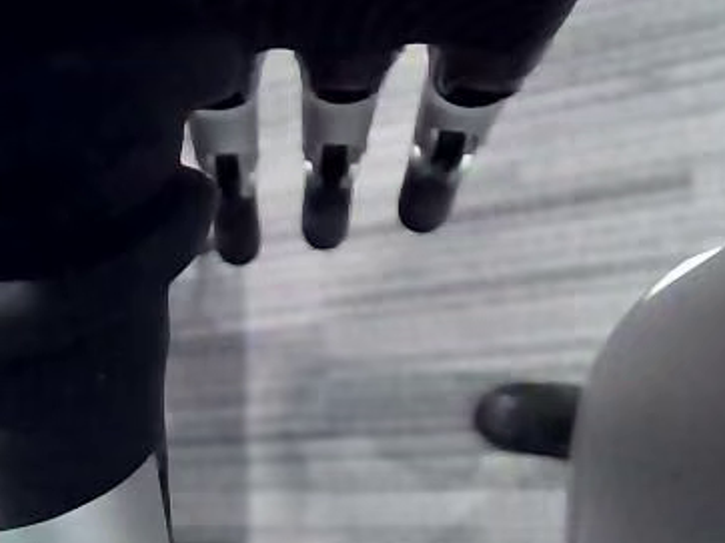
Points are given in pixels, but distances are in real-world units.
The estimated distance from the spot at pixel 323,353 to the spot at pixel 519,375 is 0.19 m.
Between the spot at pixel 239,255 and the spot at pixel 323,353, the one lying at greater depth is the spot at pixel 323,353.
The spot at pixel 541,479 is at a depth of 0.53 m.
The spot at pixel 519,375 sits 0.56 m from the camera.
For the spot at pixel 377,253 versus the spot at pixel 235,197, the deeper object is the spot at pixel 377,253.
